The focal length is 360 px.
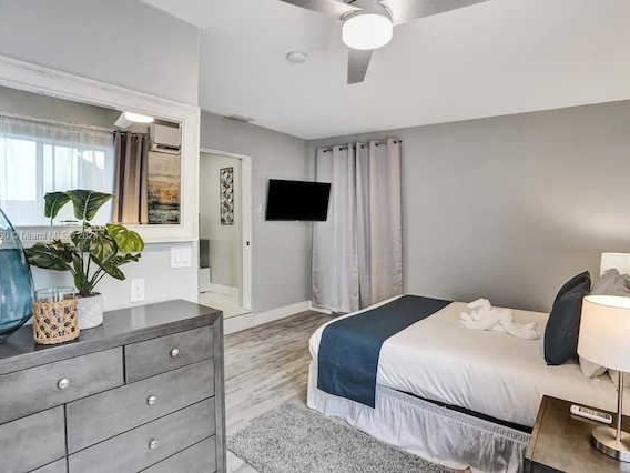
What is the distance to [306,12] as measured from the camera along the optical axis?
202cm

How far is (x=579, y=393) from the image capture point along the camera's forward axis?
1746 millimetres

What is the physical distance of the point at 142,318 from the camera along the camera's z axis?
5.40ft

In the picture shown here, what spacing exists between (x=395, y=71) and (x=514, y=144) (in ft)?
6.32

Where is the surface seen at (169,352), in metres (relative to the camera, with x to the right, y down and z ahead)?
(-0.64, 0.51, 1.58)

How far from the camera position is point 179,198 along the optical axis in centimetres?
203

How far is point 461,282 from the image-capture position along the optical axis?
14.0ft

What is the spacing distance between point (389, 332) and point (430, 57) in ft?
6.43

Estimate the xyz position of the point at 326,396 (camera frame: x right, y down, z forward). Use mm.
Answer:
(84, 1158, 2614)

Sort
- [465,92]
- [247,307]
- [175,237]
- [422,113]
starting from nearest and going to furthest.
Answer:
[175,237], [465,92], [422,113], [247,307]

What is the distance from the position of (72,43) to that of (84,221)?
0.84 m

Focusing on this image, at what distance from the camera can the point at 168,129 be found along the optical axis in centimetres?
197

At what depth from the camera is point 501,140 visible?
4005mm

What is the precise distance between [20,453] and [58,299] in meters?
0.50

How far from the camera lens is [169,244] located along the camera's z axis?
200 centimetres

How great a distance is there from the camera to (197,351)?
1.69m

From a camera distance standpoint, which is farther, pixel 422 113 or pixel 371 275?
pixel 371 275

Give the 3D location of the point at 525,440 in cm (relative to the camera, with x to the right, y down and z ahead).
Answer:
(107, 104, 185)

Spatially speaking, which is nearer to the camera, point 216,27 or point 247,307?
point 216,27

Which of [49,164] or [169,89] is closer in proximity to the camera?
[49,164]

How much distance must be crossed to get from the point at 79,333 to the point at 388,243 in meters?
3.83

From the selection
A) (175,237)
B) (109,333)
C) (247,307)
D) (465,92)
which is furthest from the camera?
(247,307)

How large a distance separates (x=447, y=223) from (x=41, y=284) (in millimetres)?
3976
